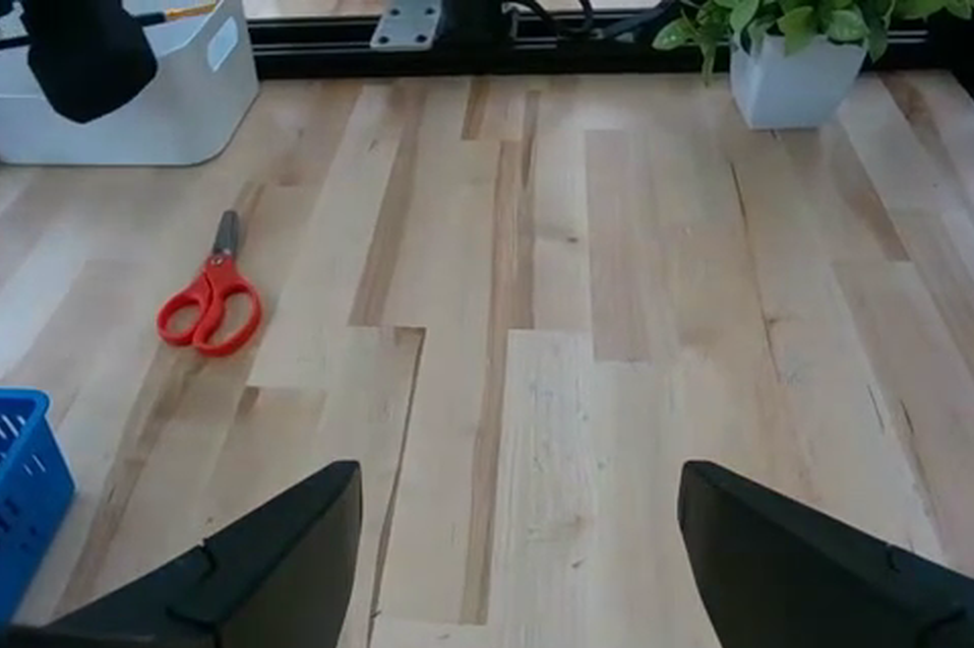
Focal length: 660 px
Is the white bin at (171, 128) closer to the image's left edge than to its right edge?
yes
If the red scissors were pushed sideways toward the image's nearest edge, would it go left or right?
left
